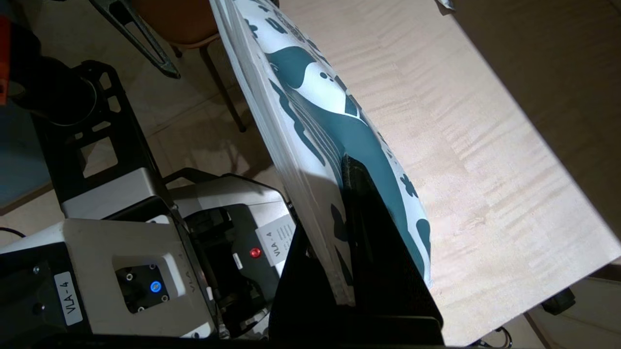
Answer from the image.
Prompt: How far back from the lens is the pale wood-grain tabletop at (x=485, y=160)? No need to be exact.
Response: 30 cm

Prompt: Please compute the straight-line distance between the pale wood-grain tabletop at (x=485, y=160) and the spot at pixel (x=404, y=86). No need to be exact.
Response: 11 cm

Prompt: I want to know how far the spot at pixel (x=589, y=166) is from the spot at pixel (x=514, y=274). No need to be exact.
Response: 13 cm

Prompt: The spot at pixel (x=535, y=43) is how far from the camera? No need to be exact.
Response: 32 cm

